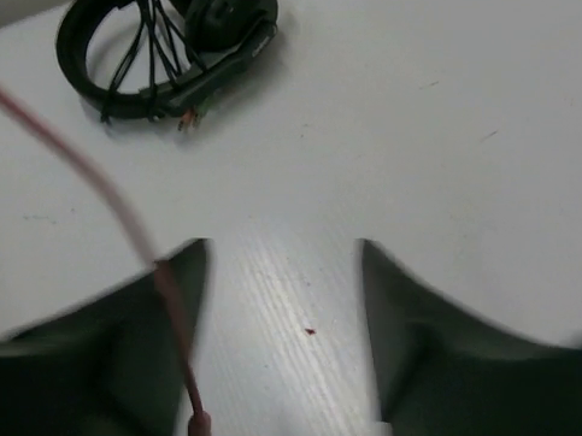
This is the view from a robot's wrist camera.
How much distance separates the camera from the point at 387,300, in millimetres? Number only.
95
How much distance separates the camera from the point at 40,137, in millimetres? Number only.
391
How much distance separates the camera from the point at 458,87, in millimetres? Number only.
358
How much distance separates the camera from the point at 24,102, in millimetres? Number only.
417
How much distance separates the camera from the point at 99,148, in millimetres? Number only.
376
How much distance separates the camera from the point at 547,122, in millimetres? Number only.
331
